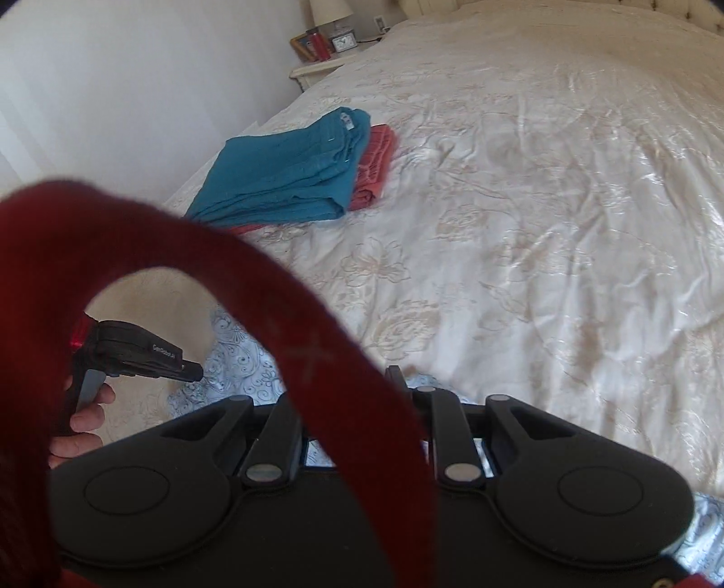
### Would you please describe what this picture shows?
A bed with a cream floral bedspread has teal and red folded fabric items on it, with a nightstand and lamp in the background, while a black gripper, a curving red strap and a hand holding a black device appear in the foreground.

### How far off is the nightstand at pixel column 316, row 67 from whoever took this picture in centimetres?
130.8 cm.

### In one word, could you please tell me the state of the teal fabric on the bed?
Folded

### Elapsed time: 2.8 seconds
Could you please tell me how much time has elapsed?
The elapsed time is 2.8 seconds.

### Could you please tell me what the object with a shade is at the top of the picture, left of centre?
A lamp

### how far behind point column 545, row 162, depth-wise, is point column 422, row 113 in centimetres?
15.8 cm.

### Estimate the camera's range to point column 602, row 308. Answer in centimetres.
22.2 cm.

